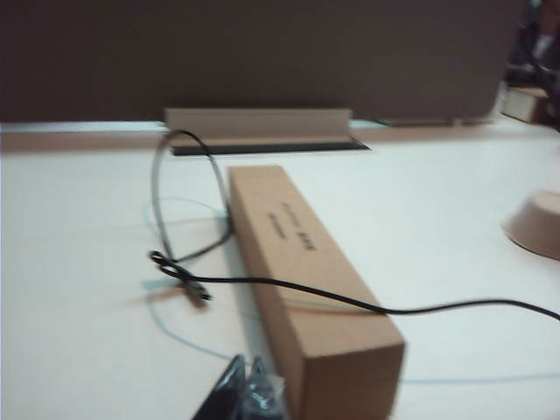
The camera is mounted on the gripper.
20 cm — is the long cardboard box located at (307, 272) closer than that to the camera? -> no
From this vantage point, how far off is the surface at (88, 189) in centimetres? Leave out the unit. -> 53.0
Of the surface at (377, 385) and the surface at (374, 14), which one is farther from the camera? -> surface at (374, 14)
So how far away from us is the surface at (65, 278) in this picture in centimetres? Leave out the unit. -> 36.8
